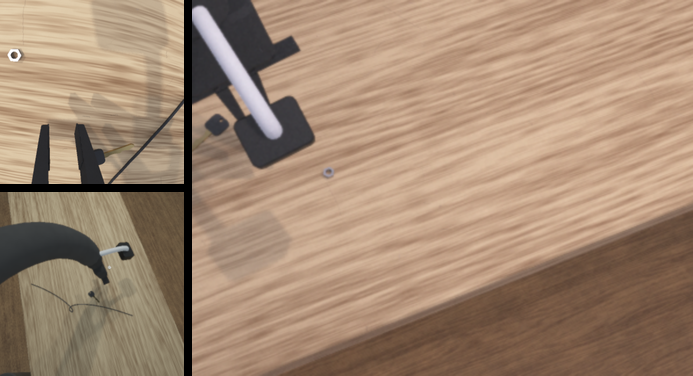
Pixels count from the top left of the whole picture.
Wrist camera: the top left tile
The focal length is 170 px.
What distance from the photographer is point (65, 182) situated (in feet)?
0.601

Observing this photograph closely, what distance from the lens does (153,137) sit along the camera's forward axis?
0.590 ft

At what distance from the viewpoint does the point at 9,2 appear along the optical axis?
11.5 cm

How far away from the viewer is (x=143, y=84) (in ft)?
0.528

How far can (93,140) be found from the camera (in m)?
0.170

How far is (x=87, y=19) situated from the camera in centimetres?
13.3

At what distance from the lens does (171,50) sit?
6.14 inches

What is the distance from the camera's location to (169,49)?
0.156 m

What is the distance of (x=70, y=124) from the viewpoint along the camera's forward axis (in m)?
0.159
